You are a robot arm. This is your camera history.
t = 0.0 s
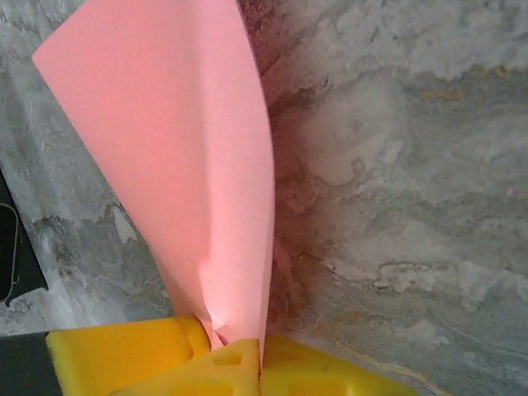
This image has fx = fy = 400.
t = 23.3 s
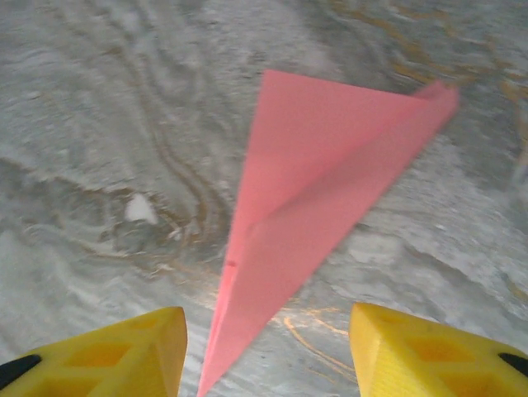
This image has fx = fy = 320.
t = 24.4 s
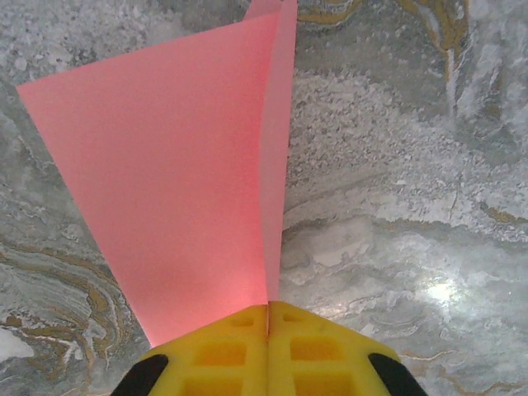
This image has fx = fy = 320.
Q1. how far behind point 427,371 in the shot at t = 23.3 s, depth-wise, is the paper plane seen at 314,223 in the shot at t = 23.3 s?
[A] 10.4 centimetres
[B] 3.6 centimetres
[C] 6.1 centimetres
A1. [A]

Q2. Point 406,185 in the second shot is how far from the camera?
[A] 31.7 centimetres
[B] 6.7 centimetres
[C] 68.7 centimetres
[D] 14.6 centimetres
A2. [D]

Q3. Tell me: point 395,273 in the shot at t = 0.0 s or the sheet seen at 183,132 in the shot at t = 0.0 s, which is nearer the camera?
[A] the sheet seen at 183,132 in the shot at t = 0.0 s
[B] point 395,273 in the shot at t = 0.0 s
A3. [B]

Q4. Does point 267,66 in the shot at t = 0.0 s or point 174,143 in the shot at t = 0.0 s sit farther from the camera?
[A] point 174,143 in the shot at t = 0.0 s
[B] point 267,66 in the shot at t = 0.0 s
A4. [A]

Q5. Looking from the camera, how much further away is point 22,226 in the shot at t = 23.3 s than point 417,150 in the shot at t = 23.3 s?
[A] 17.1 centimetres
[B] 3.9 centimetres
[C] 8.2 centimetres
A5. [C]

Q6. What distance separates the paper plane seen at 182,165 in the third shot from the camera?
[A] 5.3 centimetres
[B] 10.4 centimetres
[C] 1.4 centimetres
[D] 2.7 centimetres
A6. [B]

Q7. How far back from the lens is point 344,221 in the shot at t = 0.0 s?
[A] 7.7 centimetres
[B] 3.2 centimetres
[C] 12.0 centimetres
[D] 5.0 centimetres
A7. [A]

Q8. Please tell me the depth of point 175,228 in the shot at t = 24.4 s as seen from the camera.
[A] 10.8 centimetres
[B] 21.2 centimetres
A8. [A]

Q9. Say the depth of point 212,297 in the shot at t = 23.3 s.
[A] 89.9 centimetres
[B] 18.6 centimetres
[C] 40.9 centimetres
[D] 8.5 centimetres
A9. [B]

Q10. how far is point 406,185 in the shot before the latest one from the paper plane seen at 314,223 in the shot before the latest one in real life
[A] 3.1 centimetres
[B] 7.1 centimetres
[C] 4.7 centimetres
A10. [C]

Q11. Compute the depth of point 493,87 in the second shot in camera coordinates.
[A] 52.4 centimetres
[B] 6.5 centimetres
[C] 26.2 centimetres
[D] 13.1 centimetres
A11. [D]

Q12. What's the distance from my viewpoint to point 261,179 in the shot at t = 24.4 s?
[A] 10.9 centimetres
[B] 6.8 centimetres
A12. [A]

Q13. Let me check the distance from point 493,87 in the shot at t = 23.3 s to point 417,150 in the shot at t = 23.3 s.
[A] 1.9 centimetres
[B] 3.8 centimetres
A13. [B]

